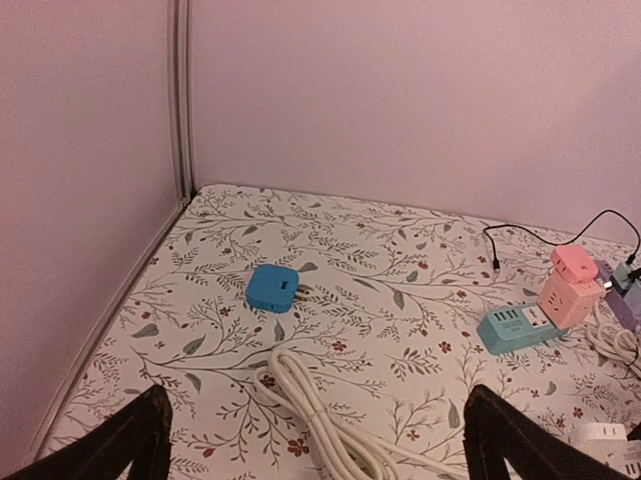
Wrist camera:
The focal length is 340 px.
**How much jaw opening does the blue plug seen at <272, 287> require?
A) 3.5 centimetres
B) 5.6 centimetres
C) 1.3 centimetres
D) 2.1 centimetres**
B

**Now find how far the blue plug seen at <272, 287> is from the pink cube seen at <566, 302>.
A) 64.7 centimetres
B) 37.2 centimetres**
B

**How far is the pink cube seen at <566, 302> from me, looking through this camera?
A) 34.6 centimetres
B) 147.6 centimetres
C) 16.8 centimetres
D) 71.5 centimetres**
A

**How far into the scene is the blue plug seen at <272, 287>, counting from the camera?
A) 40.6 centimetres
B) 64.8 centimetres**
A

